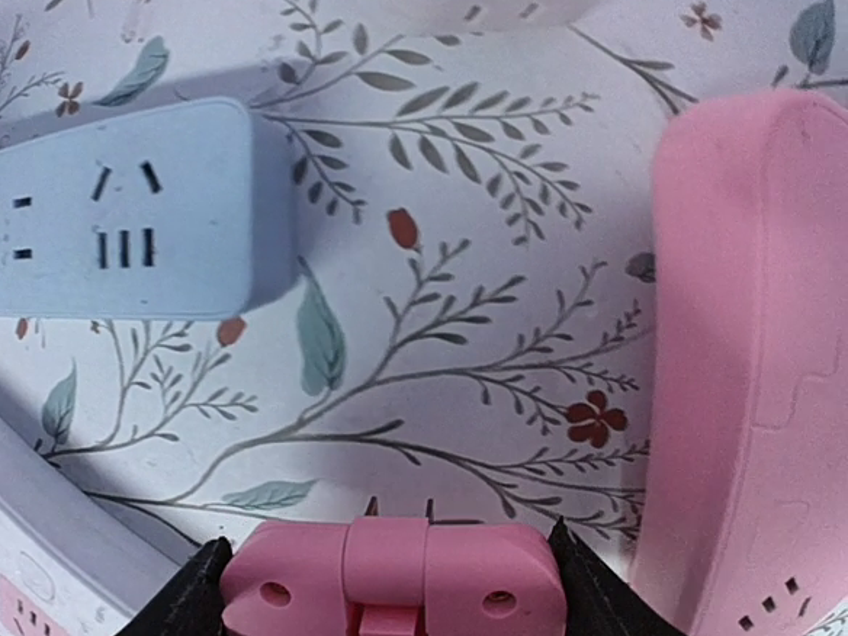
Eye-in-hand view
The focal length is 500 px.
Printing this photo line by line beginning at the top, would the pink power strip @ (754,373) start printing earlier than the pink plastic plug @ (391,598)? Yes
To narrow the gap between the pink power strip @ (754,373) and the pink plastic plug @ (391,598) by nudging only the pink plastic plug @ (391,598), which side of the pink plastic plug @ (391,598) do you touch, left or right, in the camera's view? Left
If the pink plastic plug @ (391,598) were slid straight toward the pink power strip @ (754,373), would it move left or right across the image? Right
